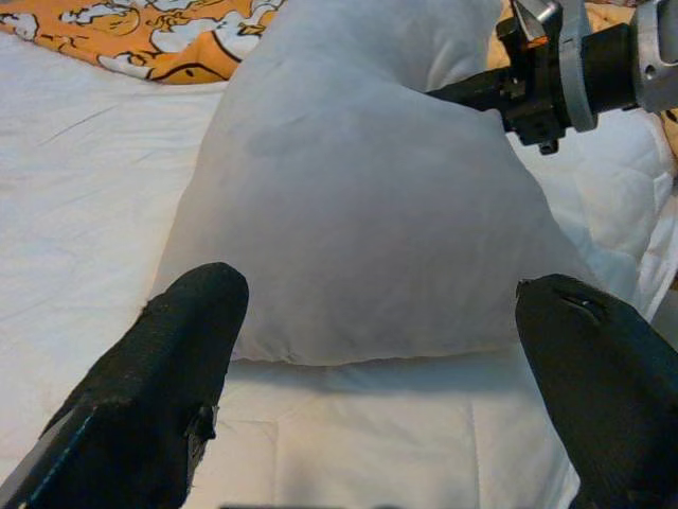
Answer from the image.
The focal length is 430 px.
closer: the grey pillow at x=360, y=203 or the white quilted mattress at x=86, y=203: The grey pillow
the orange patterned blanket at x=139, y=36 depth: 0.735m
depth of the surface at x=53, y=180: 0.455m
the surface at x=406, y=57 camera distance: 0.292m
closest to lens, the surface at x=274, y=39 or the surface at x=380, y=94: The surface at x=380, y=94
